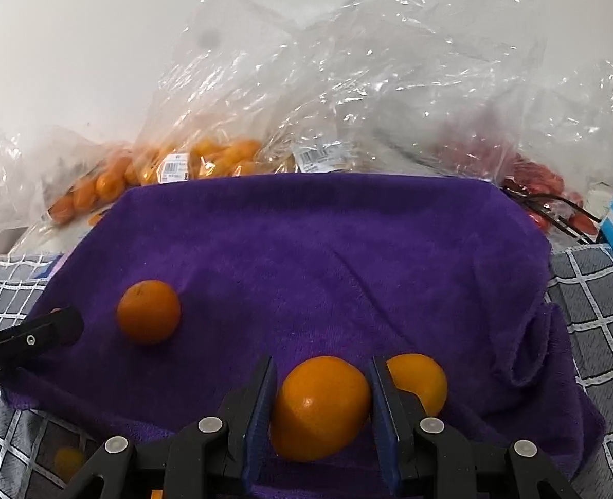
Of the point at (361, 102) and the point at (244, 115), nearest the camera position is the point at (361, 102).
Seen from the camera, the point at (529, 156) lies at a depth of 263 millimeters.
The z-distance from the camera to the point at (263, 56) is 282 millimeters.
Between the point at (86, 446) and the point at (174, 126), the more distant from the lens is the point at (174, 126).
The estimated depth of the point at (362, 141) from the camera is 244 millimeters.
As the crow flies, the point at (529, 156) to the point at (244, 115) is 299 millimeters.
